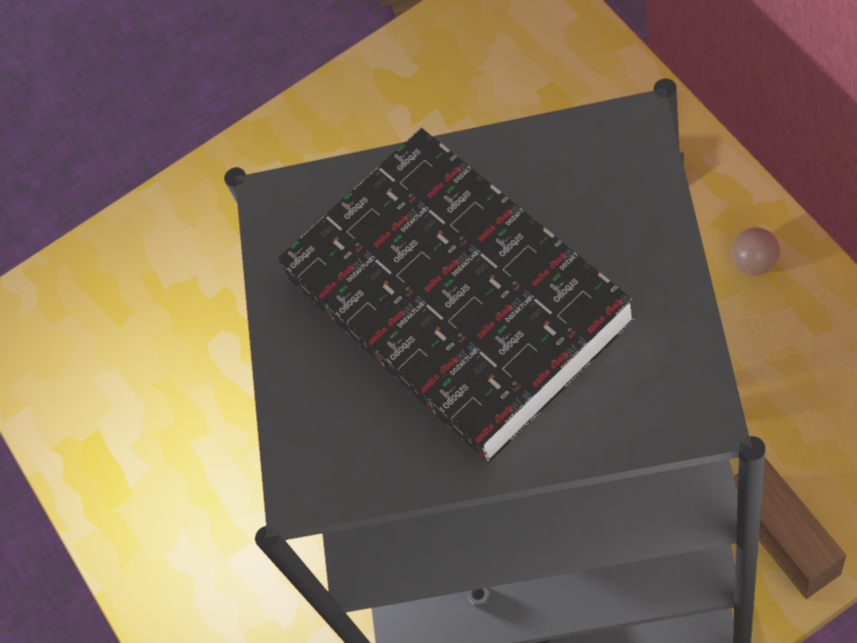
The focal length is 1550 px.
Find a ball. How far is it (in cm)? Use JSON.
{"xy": [755, 251], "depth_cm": 177.1}
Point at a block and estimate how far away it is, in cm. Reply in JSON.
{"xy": [796, 537], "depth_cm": 160.3}
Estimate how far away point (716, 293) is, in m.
1.82
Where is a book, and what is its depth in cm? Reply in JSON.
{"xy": [457, 292], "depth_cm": 113.0}
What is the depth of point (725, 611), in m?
1.64
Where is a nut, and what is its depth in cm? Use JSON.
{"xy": [481, 601], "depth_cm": 147.2}
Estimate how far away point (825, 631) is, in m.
2.29
